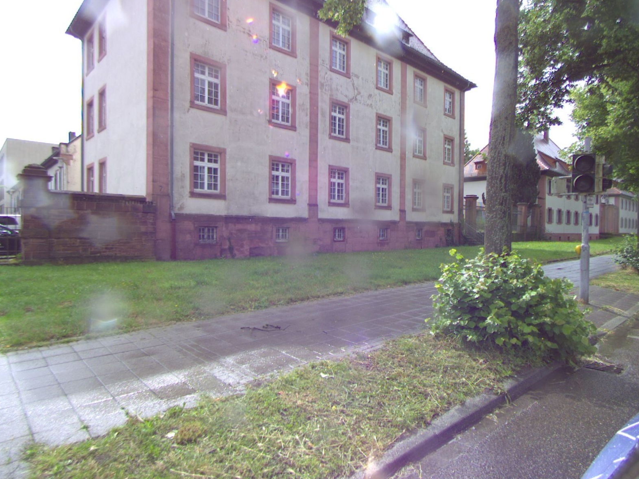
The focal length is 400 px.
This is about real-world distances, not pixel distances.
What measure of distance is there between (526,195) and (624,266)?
28.4m

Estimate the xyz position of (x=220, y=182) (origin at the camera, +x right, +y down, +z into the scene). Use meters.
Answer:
(-4.02, -2.25, 16.20)

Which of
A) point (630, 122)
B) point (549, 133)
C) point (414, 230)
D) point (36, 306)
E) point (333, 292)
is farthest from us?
point (549, 133)

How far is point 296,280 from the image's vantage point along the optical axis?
9160 mm

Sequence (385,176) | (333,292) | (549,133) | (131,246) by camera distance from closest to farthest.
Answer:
(333,292), (131,246), (385,176), (549,133)

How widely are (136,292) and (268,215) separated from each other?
10871 millimetres

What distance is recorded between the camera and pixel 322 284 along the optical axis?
8.73m

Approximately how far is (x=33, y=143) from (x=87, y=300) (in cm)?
6678

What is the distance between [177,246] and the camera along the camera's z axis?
14838 mm

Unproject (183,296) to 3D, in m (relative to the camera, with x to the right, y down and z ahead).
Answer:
(-2.45, 0.98, 7.18)

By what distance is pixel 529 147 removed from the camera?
39.8 m

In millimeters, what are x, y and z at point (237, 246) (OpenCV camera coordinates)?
(-3422, 281, 16678)

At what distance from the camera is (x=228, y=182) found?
16.4 m

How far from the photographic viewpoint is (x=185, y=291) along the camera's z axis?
7648mm

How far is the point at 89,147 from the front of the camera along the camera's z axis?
2043cm

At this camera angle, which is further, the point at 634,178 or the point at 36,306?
the point at 634,178

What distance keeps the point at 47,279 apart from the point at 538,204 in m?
42.7

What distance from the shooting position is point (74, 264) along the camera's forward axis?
12239 mm

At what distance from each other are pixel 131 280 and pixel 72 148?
834 inches

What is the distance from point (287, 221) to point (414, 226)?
10346 millimetres

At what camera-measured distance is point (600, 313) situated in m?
7.44

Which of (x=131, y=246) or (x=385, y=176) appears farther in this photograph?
(x=385, y=176)

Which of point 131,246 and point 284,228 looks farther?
point 284,228
